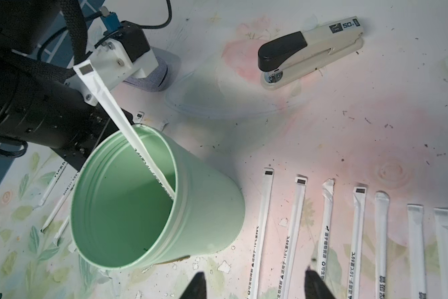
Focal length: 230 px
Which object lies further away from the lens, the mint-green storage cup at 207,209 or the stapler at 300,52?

The stapler.

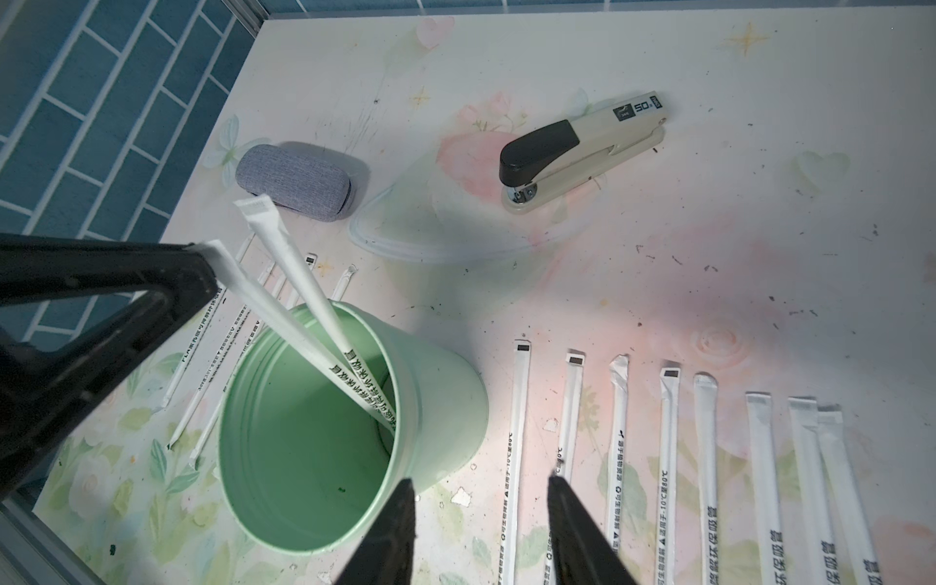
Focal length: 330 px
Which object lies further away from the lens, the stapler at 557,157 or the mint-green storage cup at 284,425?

The stapler.

